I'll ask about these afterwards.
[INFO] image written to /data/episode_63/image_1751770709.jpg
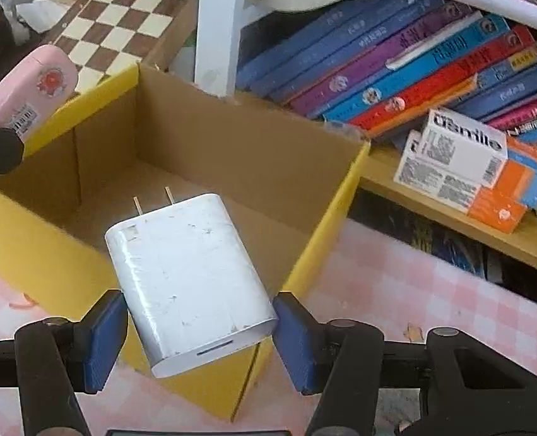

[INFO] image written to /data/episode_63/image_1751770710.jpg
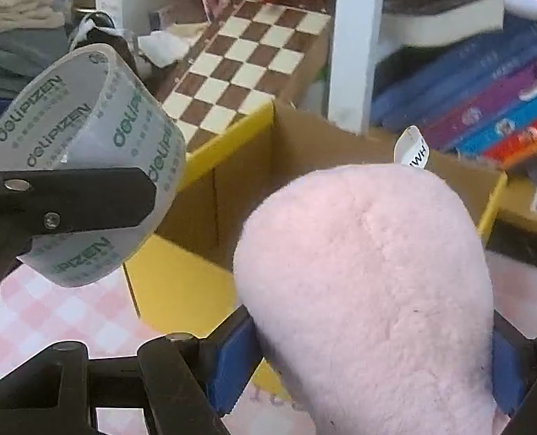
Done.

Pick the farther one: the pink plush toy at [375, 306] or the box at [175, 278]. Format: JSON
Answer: {"estimate": "box"}
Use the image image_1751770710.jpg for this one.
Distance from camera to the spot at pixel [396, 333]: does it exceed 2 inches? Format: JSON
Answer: {"estimate": true}
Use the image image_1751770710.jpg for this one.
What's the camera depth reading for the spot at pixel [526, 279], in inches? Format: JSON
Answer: {"estimate_in": 18.2}
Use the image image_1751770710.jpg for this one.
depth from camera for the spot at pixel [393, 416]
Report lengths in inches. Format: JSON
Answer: {"estimate_in": 3.9}
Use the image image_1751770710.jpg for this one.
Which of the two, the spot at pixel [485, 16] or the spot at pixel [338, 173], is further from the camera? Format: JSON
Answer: {"estimate": "spot at pixel [485, 16]"}
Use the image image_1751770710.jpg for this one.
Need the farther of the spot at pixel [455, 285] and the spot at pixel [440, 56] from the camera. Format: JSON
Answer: {"estimate": "spot at pixel [440, 56]"}
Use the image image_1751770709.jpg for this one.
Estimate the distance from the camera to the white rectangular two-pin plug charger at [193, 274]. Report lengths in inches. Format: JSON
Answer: {"estimate_in": 5.4}
